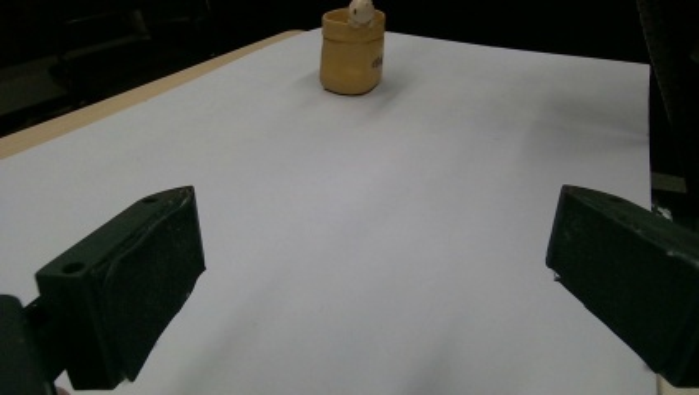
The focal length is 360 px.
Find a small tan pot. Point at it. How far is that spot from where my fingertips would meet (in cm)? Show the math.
Where the fingertips would meet: at (381, 204), depth ≈ 11.2 cm
Small tan pot: at (353, 51), depth ≈ 39.1 cm
Forward = object depth - fingertip depth = 39.1 - 11.2 = 27.9 cm
Right of the fingertips ≈ -0.6 cm
Down from the fingertips ≈ -16.2 cm
Total distance = sqrt(forward^2 + right^2 + down^2) = sqrt(27.9^2 + (-0.6)^2 + (-16.2)^2) = 32.3 cm
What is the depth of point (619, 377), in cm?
17.0
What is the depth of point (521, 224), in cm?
25.2
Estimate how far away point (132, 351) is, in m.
0.069
